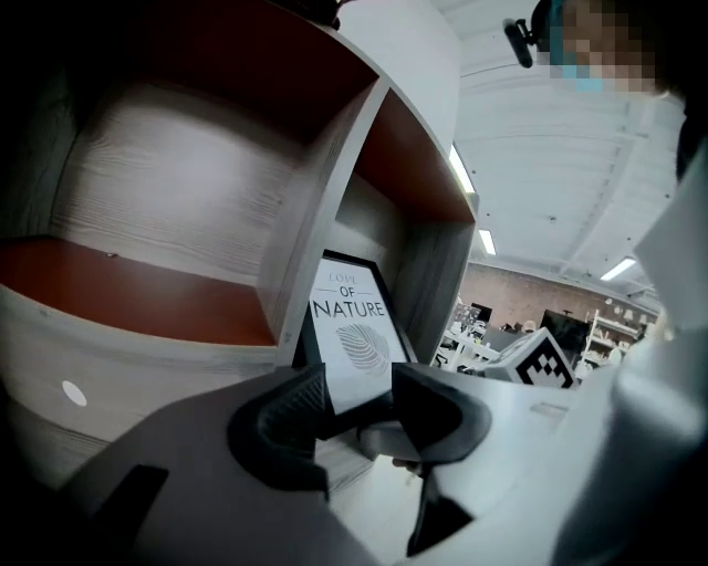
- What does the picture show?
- A black gripper in front of a wooden shelf unit, with a framed nature print in one compartment and a cluttered room behind.
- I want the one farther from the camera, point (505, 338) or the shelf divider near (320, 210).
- point (505, 338)
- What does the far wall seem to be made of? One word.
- Brick
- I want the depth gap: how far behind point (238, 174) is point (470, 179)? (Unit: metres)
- 1.300 meters
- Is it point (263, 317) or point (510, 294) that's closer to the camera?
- point (263, 317)
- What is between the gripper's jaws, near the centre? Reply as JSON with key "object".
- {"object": "framed print"}
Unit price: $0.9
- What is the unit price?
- $0.9 per unit
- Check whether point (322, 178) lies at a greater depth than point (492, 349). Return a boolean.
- false
